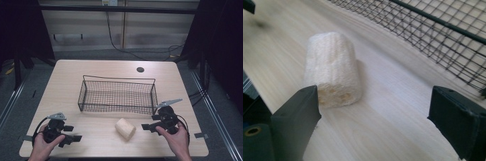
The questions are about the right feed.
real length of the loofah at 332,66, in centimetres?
9.2 cm
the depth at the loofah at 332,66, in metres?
0.161 m
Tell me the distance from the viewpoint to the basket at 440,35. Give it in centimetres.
19.7 cm
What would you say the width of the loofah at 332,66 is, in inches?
2.4 in
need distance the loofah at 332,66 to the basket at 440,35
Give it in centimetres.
14.5 cm
